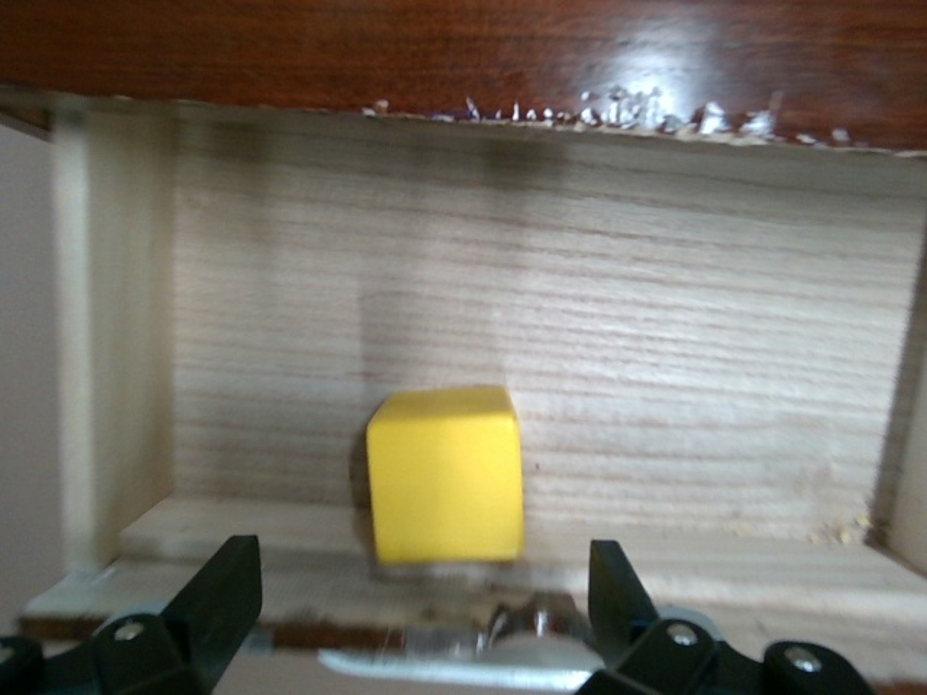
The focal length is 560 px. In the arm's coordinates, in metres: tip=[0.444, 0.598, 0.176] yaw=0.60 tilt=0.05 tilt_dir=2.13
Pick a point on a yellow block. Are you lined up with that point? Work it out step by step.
Yellow block: pixel (442, 448)
Spot straight below the gripper: (433, 526)
Offset right in the image ≈ 0.004 m
Offset up in the image ≈ 0.027 m
Image right, in the arm's axes = (cos(yaw), sin(yaw)) = (cos(0.60), sin(0.60)) = (0.825, 0.565)
Image up, in the arm's axes = (-sin(yaw), cos(yaw)) = (-0.565, 0.825)
Move = offset right * image right + offset up * image up = 0.004 * (0.825, 0.565) + 0.027 * (-0.565, 0.825) = (-0.012, 0.025) m
Goal = tip + move = (0.444, 0.598) + (-0.012, 0.025) = (0.432, 0.623) m
Distance to move = sqrt((-0.012)^2 + 0.025^2) = 0.028 m
Lined up (within 0.02 m)? 0.028 >= 0.02, so no
